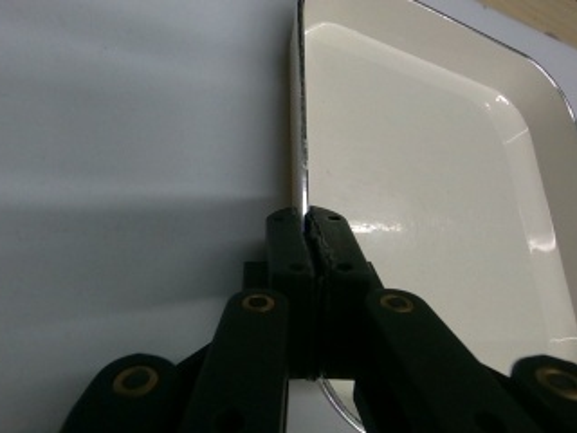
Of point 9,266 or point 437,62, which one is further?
point 437,62

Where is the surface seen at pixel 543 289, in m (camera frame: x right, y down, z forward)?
(0.134, 0.039, 0.212)

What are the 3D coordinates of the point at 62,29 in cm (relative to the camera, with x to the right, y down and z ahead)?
(-6.5, -5.4, 10.8)

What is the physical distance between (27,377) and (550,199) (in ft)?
0.829

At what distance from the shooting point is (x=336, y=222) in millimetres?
99

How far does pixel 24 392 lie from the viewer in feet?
0.287

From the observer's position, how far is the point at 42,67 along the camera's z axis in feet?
0.339

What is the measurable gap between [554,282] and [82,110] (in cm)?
23.7

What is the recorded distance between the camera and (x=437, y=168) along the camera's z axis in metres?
0.194

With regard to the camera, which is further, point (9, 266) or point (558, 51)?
point (558, 51)

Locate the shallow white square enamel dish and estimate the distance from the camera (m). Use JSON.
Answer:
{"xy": [448, 172], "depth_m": 0.197}

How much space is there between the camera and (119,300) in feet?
0.339

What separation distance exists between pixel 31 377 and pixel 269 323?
6.6 cm

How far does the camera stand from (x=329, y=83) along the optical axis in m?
0.173

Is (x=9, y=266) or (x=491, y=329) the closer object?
(x=9, y=266)

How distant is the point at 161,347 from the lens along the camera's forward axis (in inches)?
4.19

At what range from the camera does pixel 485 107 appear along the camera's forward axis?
23.0 cm
